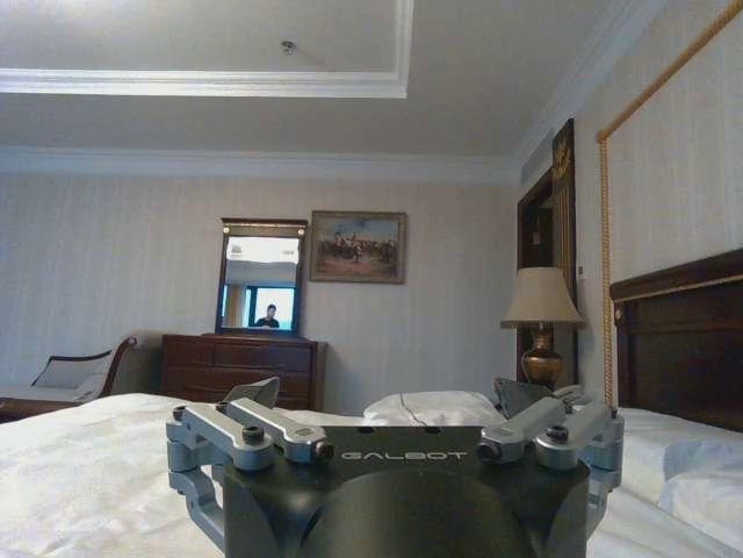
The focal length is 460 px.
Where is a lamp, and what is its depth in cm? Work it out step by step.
Location: (542, 305)
Endpoints: (524, 375), (559, 269)
Size in the image = √((559 - 524)² + (375 - 269)²) = 112 px
Actual size ≈ 58.7 cm
Distance from the camera = focal length × actual size / size in the image = 460 × 58.7 / 112 = 241.1 cm
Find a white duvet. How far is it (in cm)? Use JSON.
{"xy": [86, 491], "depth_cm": 74.1}
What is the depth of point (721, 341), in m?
1.343
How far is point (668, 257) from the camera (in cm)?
167.7
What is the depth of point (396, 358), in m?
3.664
